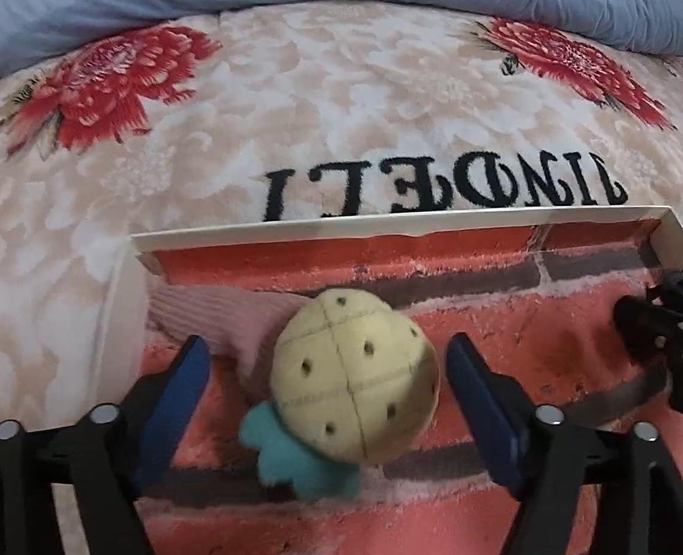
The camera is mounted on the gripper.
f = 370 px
The surface at x=50, y=344 vs the surface at x=233, y=536: is the first one nearer the camera?
(a) No
(b) Yes
-> a
Which of the two, the surface at x=266, y=66 or the surface at x=139, y=303, is further from the camera?
(a) the surface at x=266, y=66
(b) the surface at x=139, y=303
-> a
Camera distance of the surface at x=107, y=243?
(a) 18 centimeters
(b) 11 centimeters
-> a
the depth at the surface at x=146, y=44?
(a) 68 centimeters
(b) 32 centimeters
-> b
I need to know if the surface at x=611, y=295 is closer than 9.9 centimeters to the camera.
(a) Yes
(b) No
-> b
Report the point-to-point distance between the surface at x=146, y=44 and the surface at x=611, y=295.
(a) 21 centimeters
(b) 32 centimeters
(c) 74 centimeters
(d) 49 centimeters
-> d
